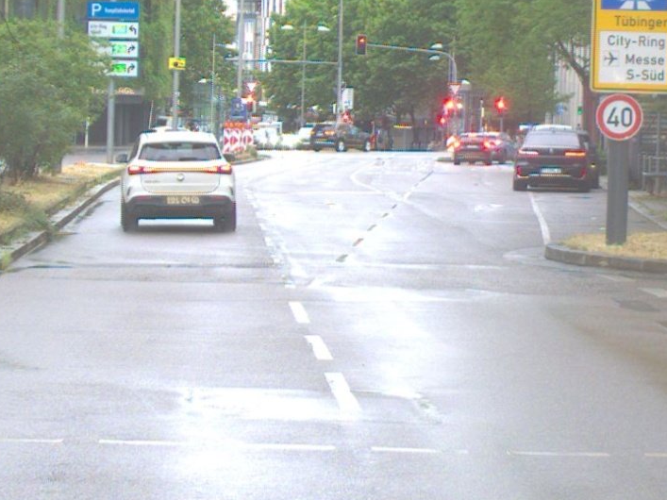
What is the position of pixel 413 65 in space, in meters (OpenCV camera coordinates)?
(1.04, -2.38, 42.02)

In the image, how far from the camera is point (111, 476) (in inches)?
595

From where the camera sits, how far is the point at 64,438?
16887 millimetres

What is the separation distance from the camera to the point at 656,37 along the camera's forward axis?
41843 millimetres

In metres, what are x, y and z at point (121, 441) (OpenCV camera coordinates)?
(-1.10, 0.98, 16.79)

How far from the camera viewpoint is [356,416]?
735 inches

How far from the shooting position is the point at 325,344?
25.3 m

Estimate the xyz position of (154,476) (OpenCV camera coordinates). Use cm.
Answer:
(-84, 106, 1515)

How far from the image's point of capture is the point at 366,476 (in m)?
15.2

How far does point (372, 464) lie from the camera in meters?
16.0

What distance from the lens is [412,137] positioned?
138 ft

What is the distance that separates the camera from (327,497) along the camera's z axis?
14420 millimetres
